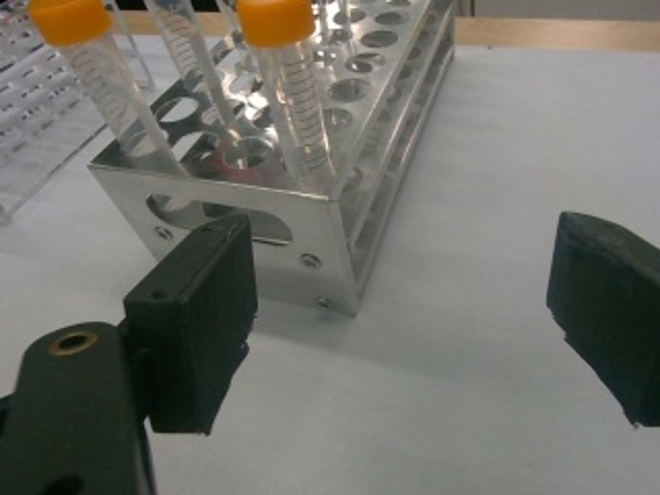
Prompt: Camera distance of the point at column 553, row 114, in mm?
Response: 277 mm

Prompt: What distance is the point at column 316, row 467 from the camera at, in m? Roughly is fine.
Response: 0.16 m

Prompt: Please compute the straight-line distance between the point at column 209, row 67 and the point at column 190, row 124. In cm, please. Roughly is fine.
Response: 3 cm

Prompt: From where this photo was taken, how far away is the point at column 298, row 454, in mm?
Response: 168 mm

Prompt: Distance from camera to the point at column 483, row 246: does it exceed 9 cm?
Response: yes

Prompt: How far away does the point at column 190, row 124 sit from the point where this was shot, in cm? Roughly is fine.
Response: 19 cm

